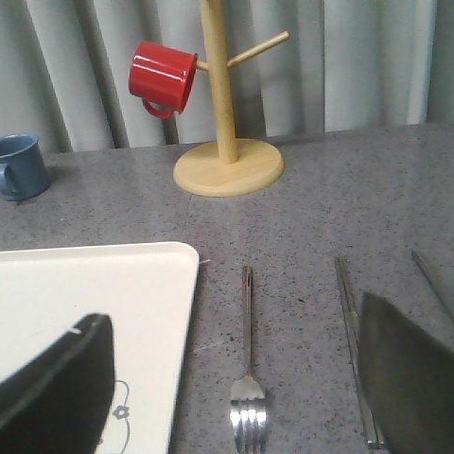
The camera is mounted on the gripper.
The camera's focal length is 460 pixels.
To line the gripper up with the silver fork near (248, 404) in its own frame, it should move 0.3 inches to the right and 6.5 inches down.
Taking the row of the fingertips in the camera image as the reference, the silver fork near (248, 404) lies below it.
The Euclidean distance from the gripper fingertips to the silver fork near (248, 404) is 9.1 inches.
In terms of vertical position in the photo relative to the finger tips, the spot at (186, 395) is further down.
